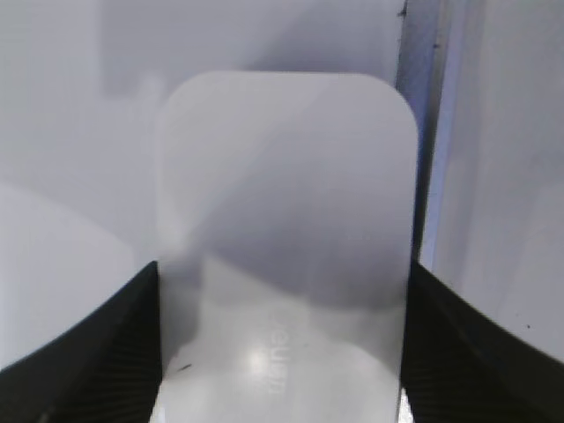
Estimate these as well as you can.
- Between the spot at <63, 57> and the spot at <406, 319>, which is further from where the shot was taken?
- The spot at <63, 57>
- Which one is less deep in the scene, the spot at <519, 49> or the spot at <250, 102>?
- The spot at <250, 102>
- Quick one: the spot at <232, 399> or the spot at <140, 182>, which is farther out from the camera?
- The spot at <140, 182>
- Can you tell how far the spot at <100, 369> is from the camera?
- 73 millimetres
